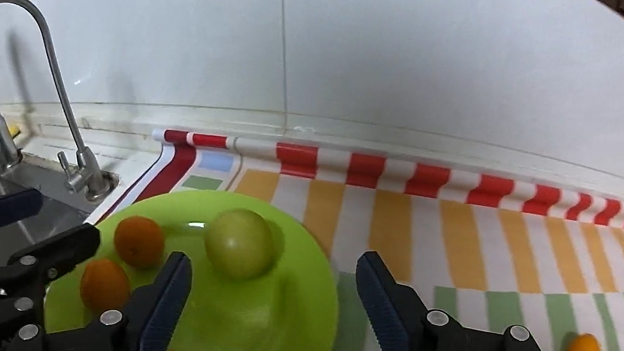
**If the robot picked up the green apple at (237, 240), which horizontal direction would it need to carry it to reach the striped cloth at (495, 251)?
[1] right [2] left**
1

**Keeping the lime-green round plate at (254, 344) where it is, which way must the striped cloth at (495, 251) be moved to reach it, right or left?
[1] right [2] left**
2

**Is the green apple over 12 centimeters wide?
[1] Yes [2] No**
2

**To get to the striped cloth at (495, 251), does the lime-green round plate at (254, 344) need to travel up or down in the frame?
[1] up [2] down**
1

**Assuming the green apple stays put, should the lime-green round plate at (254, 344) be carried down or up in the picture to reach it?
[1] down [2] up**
2

